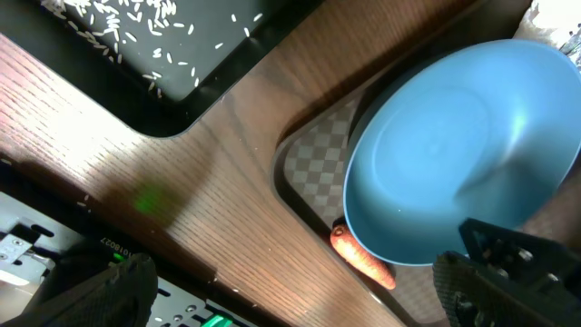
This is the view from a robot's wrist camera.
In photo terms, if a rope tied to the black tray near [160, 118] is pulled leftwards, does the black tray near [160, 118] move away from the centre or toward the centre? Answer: Away from the centre
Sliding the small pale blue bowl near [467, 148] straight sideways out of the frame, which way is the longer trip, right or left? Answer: Left
